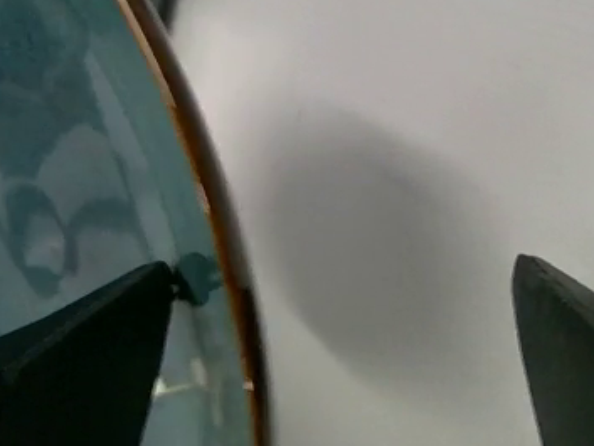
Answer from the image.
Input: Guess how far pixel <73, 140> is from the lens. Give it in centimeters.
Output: 16.3 cm
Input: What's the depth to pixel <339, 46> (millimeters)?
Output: 313 mm
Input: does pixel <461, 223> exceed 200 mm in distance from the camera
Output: yes
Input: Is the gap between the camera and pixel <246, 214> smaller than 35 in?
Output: yes
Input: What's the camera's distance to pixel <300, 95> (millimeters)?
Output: 336 mm
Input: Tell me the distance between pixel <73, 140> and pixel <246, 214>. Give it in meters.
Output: 0.207 m
